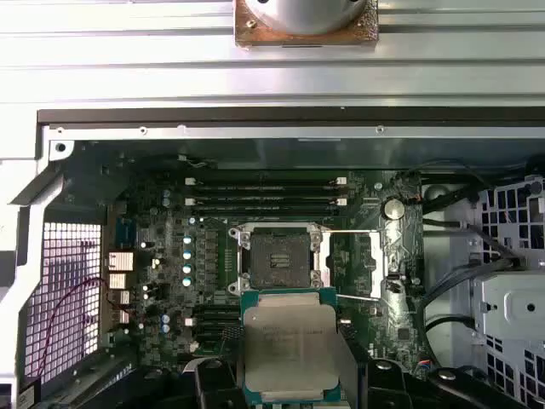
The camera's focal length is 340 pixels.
Say the depth of the cpu located at (289,344).
A. 158 mm
B. 367 mm
C. 241 mm
A. 158 mm
Looking at this photo, is the spot at pixel (245,372) farther from the camera than the socket located at (276,260)?
A. No
B. Yes
A. No
Give me the range from the camera to the spot at pixel (348,164).
A. 1172 mm
B. 318 mm
C. 759 mm
D. 491 mm
B. 318 mm
Order the spot at pixel (75,354) and the cover located at (356,265) by distance to the camera: which is closest?
A. the cover located at (356,265)
B. the spot at pixel (75,354)
B. the spot at pixel (75,354)
The cpu located at (289,344) is how far from the spot at pixel (416,189)?
A. 740 mm
B. 242 mm
C. 351 mm
D. 510 mm
B. 242 mm
Can you estimate how far the socket located at (276,260) is from the cover located at (356,265)?
A. 159 mm
B. 80 mm
C. 112 mm
B. 80 mm
Tell me how far into the scene the spot at pixel (31,278) sits, measured from the camera.
A. 48 mm
B. 99 mm
C. 206 mm
C. 206 mm
Determine whether the spot at pixel (262,104) is located at a distance greater than 200 mm from the camera.
A. Yes
B. No
A. Yes
